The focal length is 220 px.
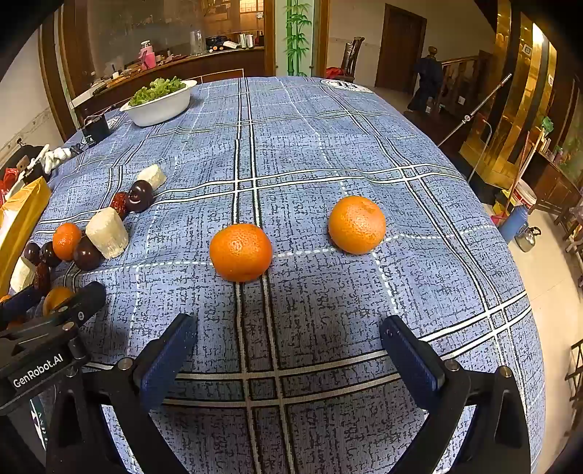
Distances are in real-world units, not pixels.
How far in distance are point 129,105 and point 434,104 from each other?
3.316m

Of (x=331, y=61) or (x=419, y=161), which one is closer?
(x=419, y=161)

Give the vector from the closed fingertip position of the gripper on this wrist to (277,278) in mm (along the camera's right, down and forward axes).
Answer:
(-7, -21, 1)

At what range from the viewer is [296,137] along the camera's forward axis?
0.739 ft

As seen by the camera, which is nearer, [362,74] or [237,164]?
[237,164]

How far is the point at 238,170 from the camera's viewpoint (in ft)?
0.633

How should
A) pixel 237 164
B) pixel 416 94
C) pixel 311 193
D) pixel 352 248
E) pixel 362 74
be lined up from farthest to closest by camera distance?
1. pixel 362 74
2. pixel 416 94
3. pixel 237 164
4. pixel 311 193
5. pixel 352 248

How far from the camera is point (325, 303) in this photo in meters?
0.120

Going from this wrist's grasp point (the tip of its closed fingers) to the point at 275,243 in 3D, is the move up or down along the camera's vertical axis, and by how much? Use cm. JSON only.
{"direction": "up", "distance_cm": 4.2}

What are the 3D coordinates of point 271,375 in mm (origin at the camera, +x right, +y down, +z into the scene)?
(-8, 60, 97)

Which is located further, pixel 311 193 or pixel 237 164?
pixel 237 164

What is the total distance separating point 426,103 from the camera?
6.796 feet

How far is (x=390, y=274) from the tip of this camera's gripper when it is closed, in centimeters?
6.7

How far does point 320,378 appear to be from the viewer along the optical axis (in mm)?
96

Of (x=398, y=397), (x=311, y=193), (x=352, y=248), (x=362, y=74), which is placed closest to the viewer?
(x=398, y=397)

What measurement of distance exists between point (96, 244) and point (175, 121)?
26.6 centimetres

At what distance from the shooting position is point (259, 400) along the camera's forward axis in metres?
0.089

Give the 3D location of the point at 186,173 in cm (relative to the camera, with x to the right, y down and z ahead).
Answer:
(-10.1, -7.7, 19.5)

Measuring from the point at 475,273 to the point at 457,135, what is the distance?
2.291 meters

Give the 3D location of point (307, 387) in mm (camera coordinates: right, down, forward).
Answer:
(9, 65, 93)

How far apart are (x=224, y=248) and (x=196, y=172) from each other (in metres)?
0.129

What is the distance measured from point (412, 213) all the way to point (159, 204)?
0.700 feet

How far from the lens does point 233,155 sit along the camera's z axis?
8.04 inches

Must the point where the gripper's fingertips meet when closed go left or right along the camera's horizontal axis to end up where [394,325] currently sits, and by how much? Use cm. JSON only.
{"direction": "right", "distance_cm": 4.9}

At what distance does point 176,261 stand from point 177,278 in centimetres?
1.4

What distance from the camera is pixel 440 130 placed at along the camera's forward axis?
187.0 centimetres

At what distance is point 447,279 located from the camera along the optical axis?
121mm
